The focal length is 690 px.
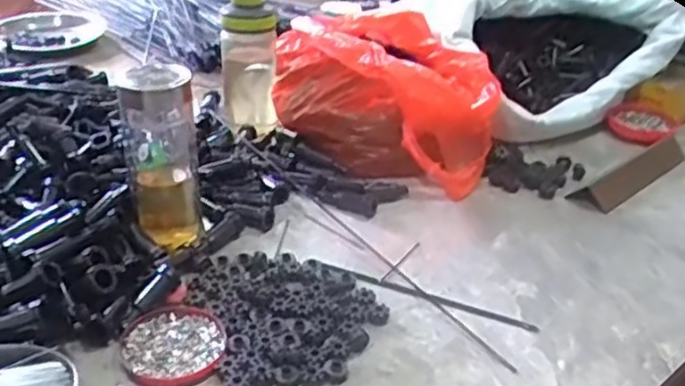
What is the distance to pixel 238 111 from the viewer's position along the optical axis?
33.94 inches

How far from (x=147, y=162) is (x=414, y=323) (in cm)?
28.7

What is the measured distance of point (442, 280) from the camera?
2.128ft

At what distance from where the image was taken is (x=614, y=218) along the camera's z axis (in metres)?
0.746

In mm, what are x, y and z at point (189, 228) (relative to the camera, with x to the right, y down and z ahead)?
(-150, 35, 674)

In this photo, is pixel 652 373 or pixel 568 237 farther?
pixel 568 237

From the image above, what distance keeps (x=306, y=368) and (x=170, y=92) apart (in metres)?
0.261

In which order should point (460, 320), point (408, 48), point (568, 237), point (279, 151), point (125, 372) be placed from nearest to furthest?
point (125, 372) → point (460, 320) → point (568, 237) → point (279, 151) → point (408, 48)

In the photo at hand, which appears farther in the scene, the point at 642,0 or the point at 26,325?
the point at 642,0

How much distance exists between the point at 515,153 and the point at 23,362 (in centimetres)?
59.8

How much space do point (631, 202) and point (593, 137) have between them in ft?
0.641

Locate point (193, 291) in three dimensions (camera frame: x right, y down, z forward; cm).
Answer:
(-13.0, 8.6, 60.4)

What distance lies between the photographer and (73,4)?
1.334 meters

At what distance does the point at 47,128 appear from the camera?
30.09 inches

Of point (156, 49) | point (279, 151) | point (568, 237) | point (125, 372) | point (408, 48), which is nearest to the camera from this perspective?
point (125, 372)

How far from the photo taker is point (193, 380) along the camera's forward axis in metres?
0.519

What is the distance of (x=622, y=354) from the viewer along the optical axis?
57.2 cm

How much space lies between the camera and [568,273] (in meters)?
0.674

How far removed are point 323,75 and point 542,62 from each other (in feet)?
1.138

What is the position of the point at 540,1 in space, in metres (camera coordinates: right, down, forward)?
(0.290, -0.281, 1.012)

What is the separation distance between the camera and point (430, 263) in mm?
669

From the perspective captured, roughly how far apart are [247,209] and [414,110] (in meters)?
0.218

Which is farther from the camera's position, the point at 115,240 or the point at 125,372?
the point at 115,240
